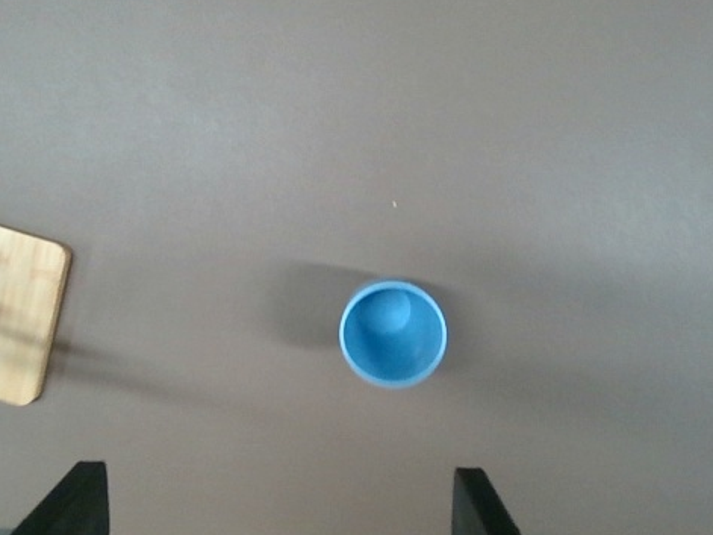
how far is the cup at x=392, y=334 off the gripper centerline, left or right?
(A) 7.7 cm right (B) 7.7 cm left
(A) 7.7 cm right
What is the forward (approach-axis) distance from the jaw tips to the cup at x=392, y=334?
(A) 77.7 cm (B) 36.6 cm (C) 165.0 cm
(B) 36.6 cm
